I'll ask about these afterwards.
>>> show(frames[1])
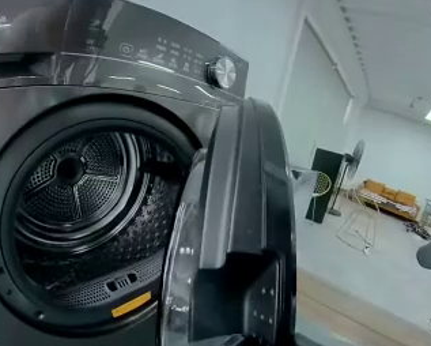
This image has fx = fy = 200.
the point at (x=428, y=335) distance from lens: 0.6 m.
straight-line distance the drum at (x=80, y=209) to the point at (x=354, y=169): 3.8 m.
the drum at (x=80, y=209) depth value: 0.7 m.
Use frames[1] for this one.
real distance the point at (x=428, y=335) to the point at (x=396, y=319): 0.3 m.
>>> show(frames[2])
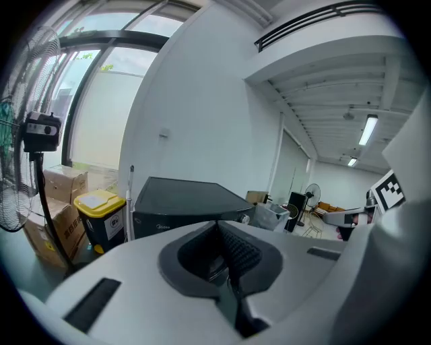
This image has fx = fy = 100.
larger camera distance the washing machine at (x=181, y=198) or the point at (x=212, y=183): The point at (x=212, y=183).
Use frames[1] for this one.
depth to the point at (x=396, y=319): 0.8 m.
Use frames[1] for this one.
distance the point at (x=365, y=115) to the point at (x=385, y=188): 2.0 m.
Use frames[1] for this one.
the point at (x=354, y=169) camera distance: 3.2 m.
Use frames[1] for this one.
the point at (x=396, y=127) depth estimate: 4.0 m.
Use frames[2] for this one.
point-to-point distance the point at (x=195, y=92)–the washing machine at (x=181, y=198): 1.1 m.
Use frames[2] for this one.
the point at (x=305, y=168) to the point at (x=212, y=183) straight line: 4.6 m.
